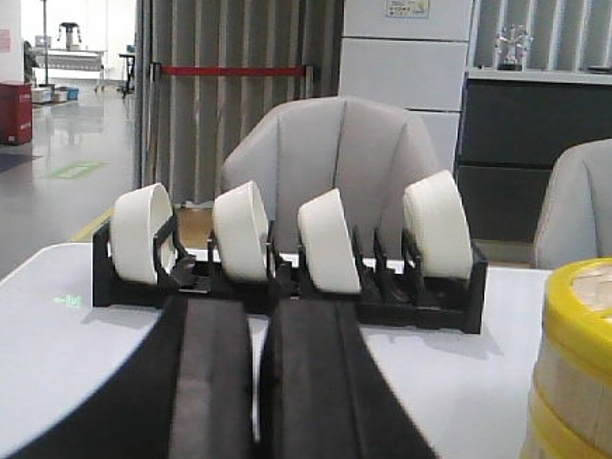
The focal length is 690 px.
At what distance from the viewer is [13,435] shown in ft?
1.595

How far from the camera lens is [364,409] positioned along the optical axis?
0.088 metres

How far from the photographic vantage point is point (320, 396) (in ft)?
0.295

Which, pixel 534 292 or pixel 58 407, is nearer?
pixel 58 407

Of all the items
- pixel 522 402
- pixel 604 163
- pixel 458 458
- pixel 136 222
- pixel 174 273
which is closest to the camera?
pixel 458 458

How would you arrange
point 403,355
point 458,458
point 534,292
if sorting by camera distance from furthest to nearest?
point 534,292 > point 403,355 > point 458,458

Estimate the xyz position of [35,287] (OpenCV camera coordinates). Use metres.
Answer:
(-0.304, 0.065, 0.762)

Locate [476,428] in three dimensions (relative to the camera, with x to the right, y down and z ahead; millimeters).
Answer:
(129, 151, 546)

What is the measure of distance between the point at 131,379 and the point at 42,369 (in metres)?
0.540

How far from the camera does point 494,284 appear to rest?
0.874 m

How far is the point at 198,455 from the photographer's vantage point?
3.06 inches

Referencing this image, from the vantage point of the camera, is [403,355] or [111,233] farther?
[111,233]

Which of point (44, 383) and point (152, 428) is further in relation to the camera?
point (44, 383)

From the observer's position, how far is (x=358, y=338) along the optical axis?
4.13 inches

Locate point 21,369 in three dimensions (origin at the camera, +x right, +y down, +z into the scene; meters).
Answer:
(-0.241, 0.119, 0.578)

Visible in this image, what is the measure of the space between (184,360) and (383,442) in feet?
0.097

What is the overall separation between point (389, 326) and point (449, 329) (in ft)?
0.201

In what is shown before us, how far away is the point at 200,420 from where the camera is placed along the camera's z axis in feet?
0.274

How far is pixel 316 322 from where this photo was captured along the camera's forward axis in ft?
0.353

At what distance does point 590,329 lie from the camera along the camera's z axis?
0.386m

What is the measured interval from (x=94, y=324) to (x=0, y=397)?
14.9 cm

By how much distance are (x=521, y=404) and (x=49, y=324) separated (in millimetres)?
436

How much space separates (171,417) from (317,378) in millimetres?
21
